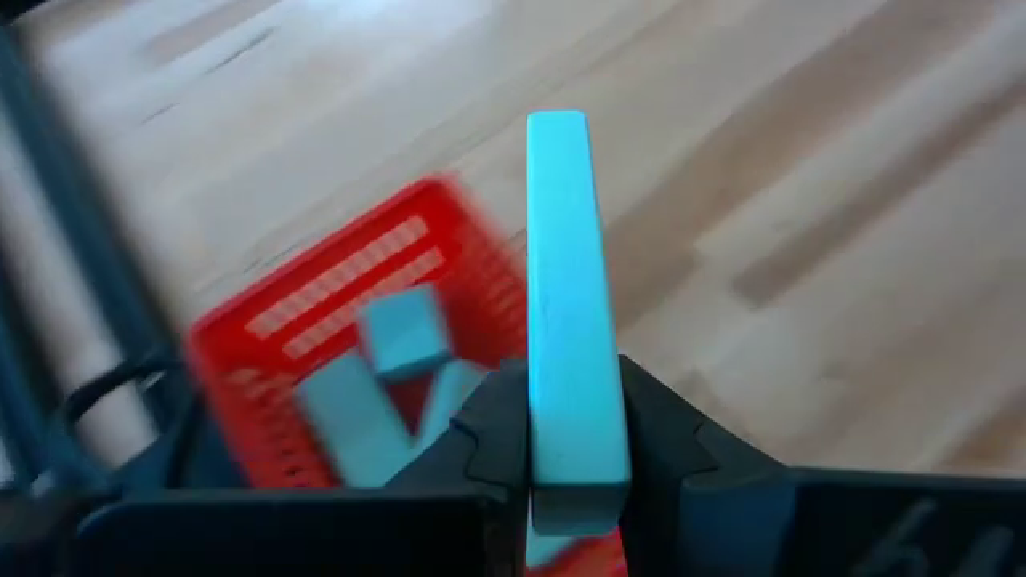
Question: The teal bar and the red bin: which of them is farther from the lens?
Options: the teal bar | the red bin
Answer: the red bin

